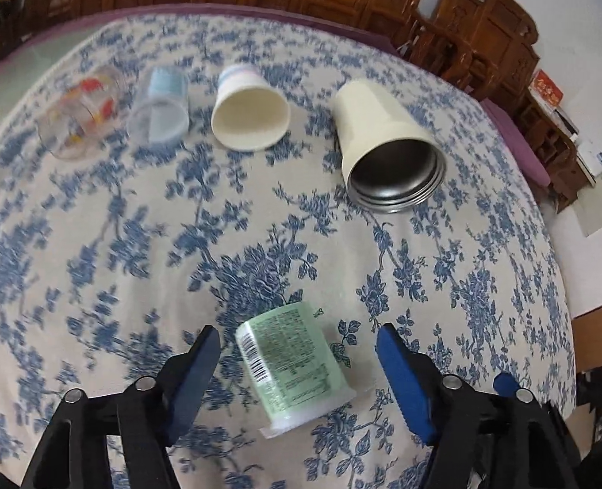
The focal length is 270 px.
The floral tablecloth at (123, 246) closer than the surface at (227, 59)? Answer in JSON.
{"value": true}

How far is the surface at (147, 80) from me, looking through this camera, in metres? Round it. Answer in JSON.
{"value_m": 0.19}

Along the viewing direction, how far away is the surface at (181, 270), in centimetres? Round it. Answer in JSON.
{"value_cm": 18}

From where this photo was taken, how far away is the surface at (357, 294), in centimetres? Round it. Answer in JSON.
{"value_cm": 21}

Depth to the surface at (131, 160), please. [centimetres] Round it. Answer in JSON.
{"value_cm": 21}

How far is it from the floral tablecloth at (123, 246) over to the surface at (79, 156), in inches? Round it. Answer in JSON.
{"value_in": 5}

